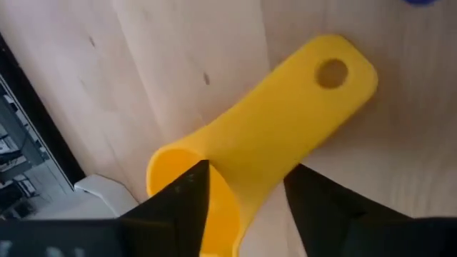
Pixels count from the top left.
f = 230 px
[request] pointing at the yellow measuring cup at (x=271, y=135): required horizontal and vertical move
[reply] Right by 0.6 centimetres; up by 2.3 centimetres.
